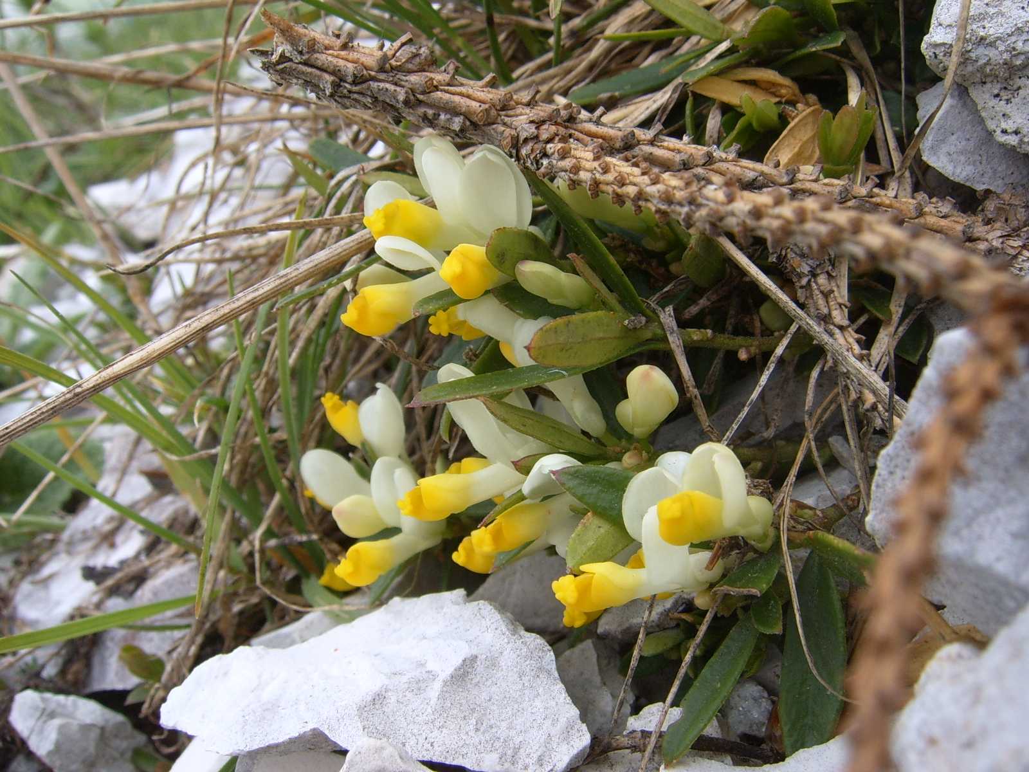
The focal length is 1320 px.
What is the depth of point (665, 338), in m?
0.160
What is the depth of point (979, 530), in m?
0.113
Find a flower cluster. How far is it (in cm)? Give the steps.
Pixel: (502, 449)
Opposite edges: (366, 193), (651, 593)
Span in the image = √((651 - 366)² + (593 - 193)²) = 491 px
Actual span ≈ 5.9 cm
Depth = focal length · actual span / span in the image = 1320 · 5.9 / 491 = 15.9 cm
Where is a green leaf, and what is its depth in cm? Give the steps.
Pixel: (826, 657)
Opposite edges: (806, 747), (820, 558)
Span in the image = √((820 - 806)² + (747 - 558)²) = 190 px
Actual span ≈ 2.1 cm
Depth = focal length · actual span / span in the image = 1320 · 2.1 / 190 = 14.6 cm
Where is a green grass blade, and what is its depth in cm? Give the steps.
Pixel: (222, 451)
Opposite edges: (198, 615), (265, 303)
Span in the image = √((265 - 198)² + (615 - 303)²) = 319 px
Actual span ≈ 4.2 cm
Depth = focal length · actual span / span in the image = 1320 · 4.2 / 319 = 17.4 cm
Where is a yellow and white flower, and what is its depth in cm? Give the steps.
Pixel: (699, 498)
Opposite edges: (628, 487), (771, 511)
Span in the image = √((771 - 628)² + (511 - 487)²) = 145 px
Actual span ≈ 1.6 cm
Depth = focal length · actual span / span in the image = 1320 · 1.6 / 145 = 14.6 cm
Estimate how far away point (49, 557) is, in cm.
24.3
